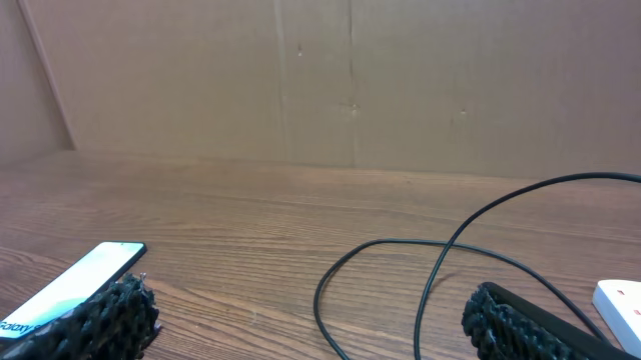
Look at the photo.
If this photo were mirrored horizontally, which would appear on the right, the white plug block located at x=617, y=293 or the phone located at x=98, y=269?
the phone

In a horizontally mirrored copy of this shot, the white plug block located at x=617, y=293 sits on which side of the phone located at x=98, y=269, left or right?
left

